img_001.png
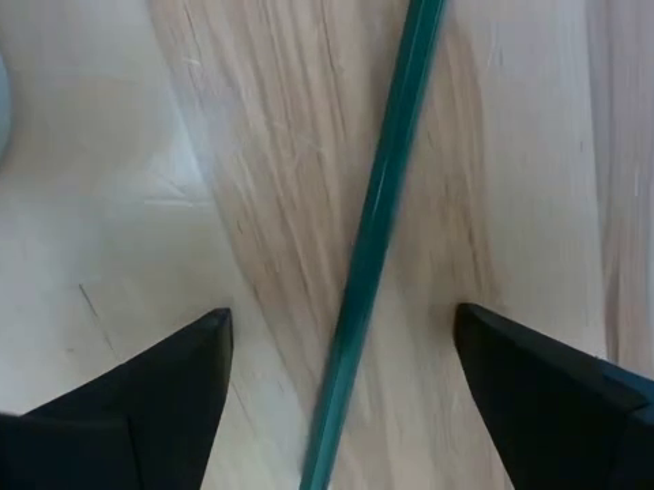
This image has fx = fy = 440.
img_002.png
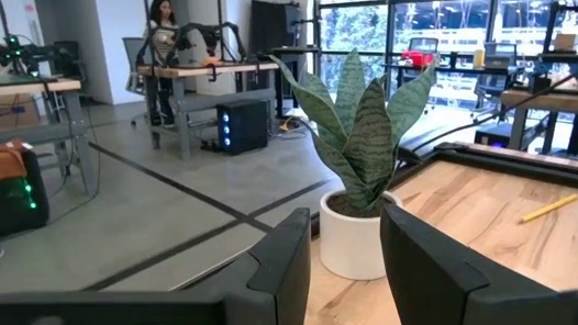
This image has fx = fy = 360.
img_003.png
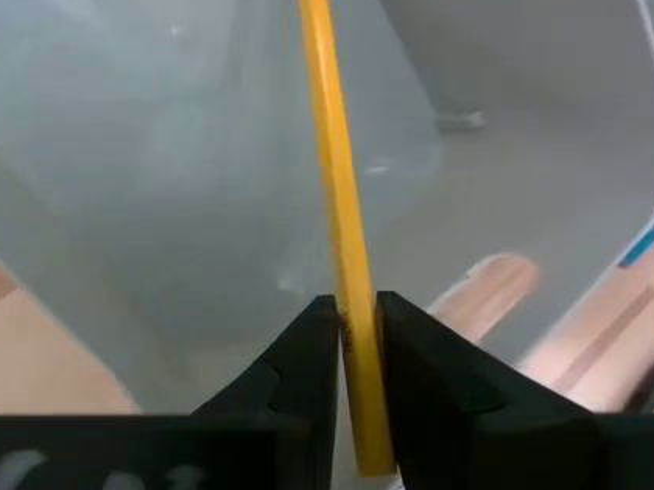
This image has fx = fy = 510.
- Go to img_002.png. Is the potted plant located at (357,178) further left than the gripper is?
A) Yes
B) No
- B) No
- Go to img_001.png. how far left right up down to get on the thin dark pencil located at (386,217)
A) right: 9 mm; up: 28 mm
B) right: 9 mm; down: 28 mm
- A) right: 9 mm; up: 28 mm
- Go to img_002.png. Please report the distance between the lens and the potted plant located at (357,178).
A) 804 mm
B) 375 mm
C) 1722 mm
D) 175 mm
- B) 375 mm
